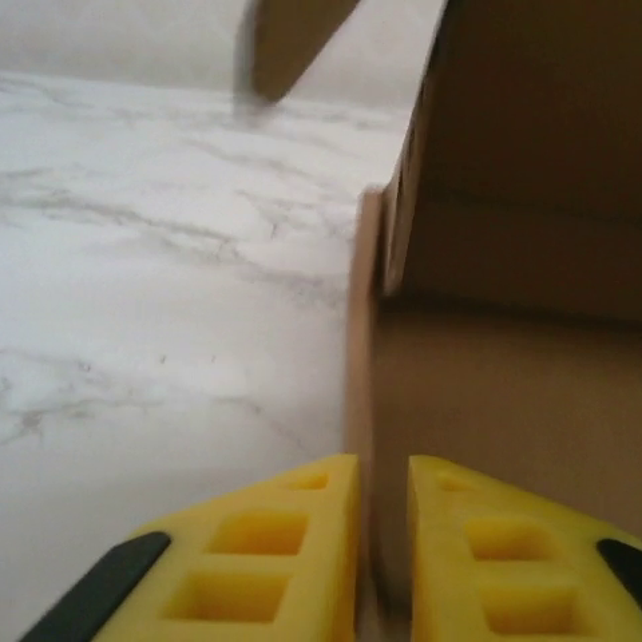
The box at (579, 321) never gets reached by a sideways scan starting at the image centre if the scan goes which way, left or right?
=> left
Is there more horizontal room between the box at (579, 321) and the right edge of the photo than between it and the left edge?
=> no
